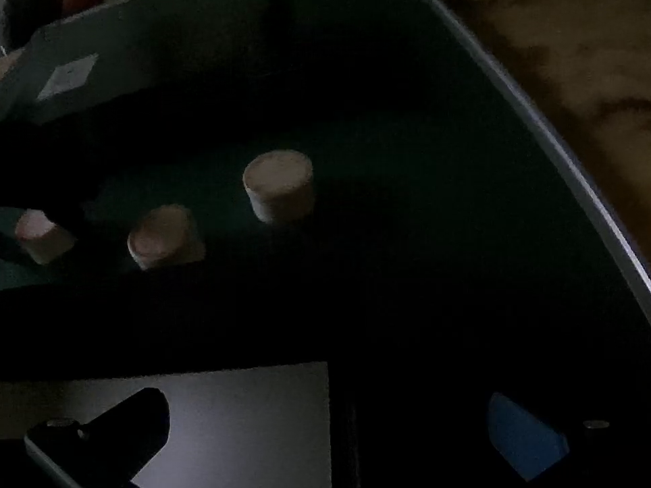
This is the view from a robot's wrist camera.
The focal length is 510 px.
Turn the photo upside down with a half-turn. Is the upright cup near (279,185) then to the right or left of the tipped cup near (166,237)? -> Left.
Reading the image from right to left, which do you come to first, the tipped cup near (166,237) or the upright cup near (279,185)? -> The upright cup.
